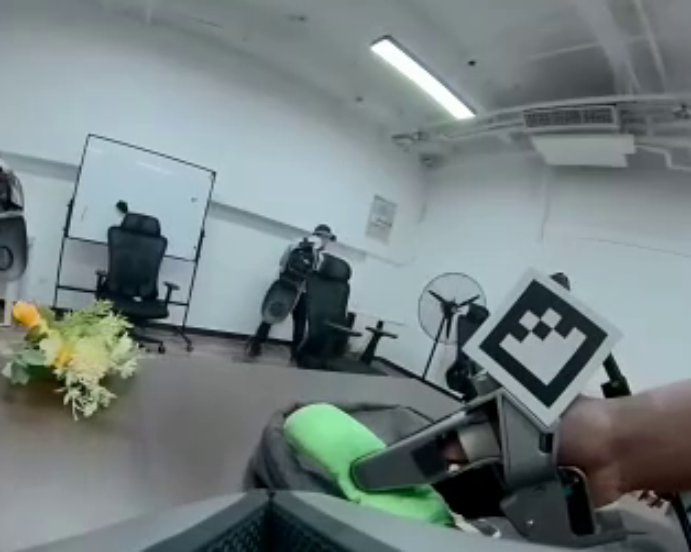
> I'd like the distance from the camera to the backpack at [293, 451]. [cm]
~25.6 centimeters
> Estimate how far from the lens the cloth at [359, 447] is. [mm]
~238 millimeters
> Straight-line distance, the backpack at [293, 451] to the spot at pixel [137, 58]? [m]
~3.561 meters
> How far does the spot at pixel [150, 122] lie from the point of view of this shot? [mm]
~2611 millimeters
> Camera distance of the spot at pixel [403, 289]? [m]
~4.750 meters
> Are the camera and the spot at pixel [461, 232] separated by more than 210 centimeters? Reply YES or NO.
YES
